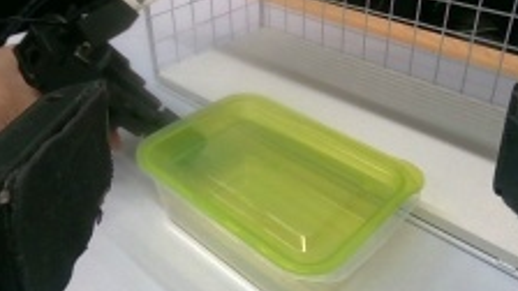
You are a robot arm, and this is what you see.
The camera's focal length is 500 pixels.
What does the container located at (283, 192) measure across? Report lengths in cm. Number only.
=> 10.8
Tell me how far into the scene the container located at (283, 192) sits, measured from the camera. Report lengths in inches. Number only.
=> 12.6
